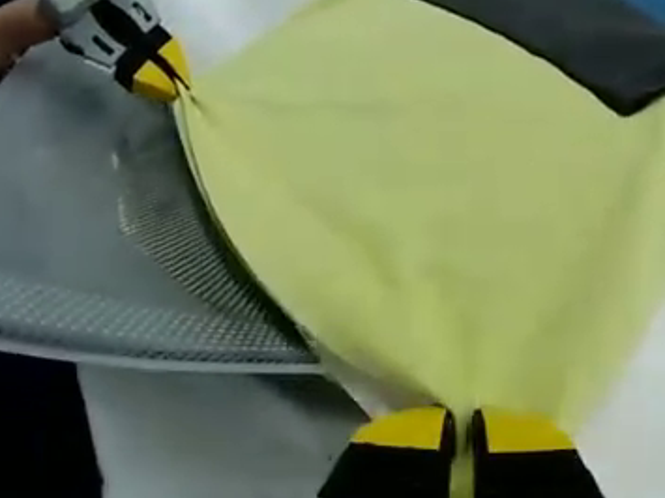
Is the point at (272, 43) or the yellow-green garment seen at (456, 182) the nearer one? -> the yellow-green garment seen at (456, 182)
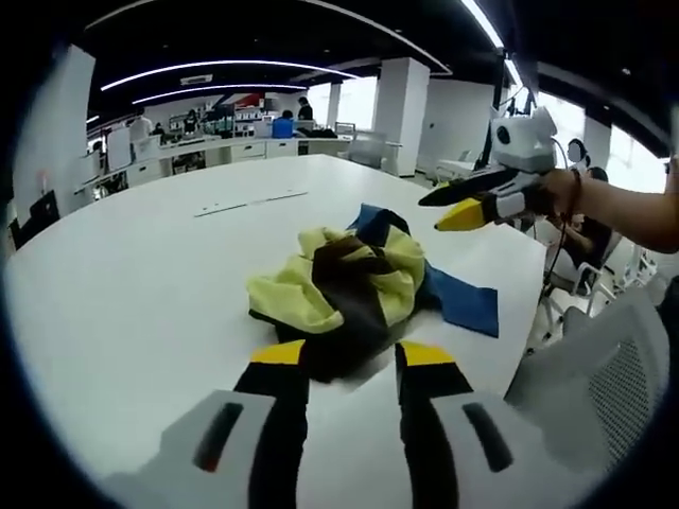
Is the point at (316, 315) or the point at (317, 162) the nearer one? -> the point at (316, 315)
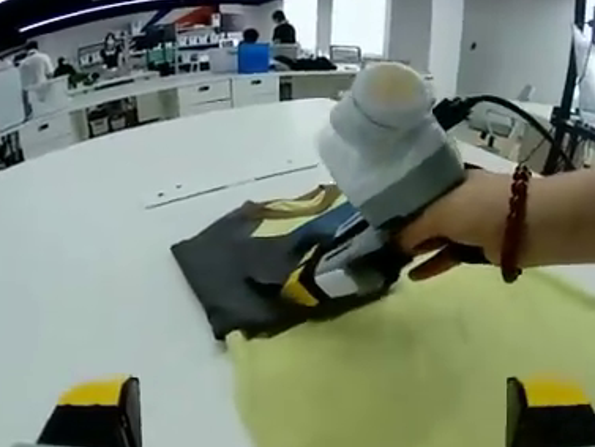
Is the pale yellow template sheet seen at (431, 408) or the folded garment seen at (243, 274) the nearer one? -> the pale yellow template sheet
